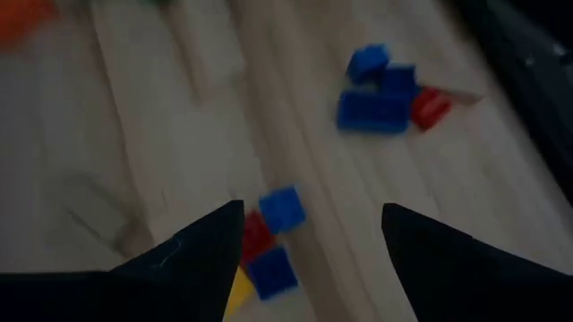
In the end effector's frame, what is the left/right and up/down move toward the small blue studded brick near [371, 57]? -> 0.067 m to the right, then 0.052 m up.
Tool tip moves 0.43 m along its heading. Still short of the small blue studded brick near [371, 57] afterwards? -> No.
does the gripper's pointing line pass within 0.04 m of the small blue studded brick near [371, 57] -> No.
